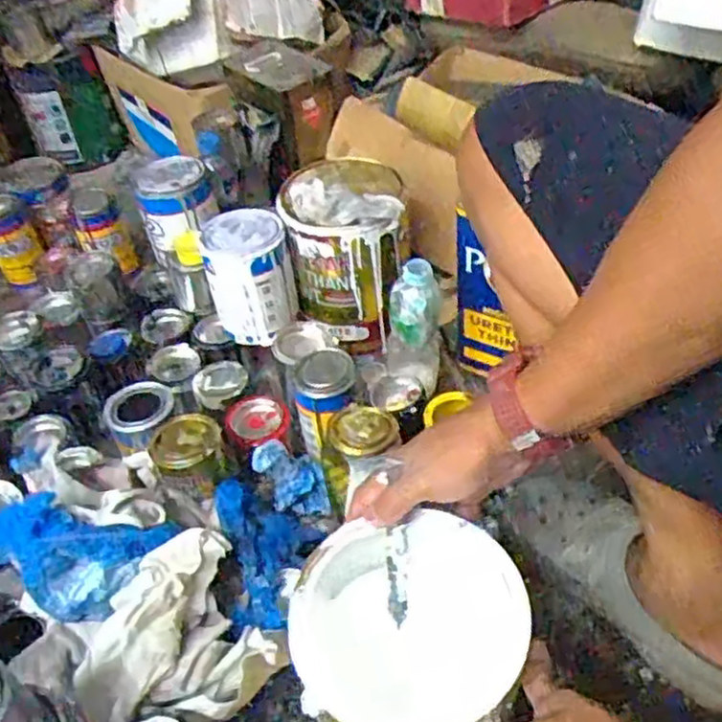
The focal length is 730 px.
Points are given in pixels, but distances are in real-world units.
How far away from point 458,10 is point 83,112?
2.237ft

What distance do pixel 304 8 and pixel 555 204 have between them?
865 mm

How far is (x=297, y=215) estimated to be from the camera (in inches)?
33.74

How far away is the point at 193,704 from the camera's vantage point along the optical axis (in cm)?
59.4

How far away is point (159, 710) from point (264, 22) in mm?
968

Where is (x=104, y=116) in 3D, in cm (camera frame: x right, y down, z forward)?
(-46.9, -44.7, 133.5)

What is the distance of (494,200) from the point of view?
52.2cm

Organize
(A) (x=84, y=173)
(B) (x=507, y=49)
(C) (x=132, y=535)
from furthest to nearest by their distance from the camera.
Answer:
(A) (x=84, y=173)
(B) (x=507, y=49)
(C) (x=132, y=535)

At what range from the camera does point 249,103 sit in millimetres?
1066

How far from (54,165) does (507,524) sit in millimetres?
974

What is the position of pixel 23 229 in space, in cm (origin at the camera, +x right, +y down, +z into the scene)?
(-50.7, -19.8, 109.5)

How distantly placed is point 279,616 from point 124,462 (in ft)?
0.738

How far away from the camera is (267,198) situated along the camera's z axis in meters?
1.130

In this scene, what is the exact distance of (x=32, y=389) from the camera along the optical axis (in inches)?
33.80

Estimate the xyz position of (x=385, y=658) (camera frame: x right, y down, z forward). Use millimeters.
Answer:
(19, 231, 568)

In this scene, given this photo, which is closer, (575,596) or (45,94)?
(575,596)

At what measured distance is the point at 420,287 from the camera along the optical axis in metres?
0.788

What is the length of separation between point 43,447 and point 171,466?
0.411 ft

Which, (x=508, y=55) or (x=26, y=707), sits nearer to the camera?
(x=26, y=707)

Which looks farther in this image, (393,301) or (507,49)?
(507,49)

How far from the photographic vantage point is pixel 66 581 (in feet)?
2.166

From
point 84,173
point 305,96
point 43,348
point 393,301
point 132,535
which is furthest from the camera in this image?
point 84,173

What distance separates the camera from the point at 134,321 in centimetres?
99.0
